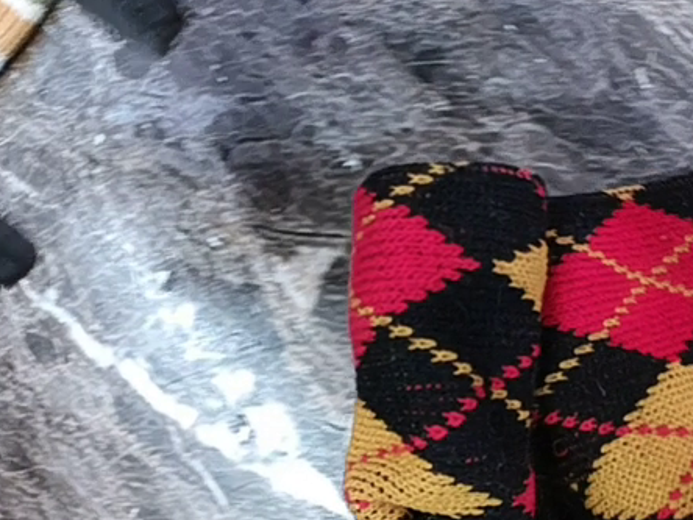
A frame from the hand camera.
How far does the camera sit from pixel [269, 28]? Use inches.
5.2
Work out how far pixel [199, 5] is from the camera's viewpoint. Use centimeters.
14.0
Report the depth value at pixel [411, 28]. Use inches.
4.9
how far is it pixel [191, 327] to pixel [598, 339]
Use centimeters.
8.9
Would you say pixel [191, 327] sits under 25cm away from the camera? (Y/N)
Y.
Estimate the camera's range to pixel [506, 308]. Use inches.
3.3
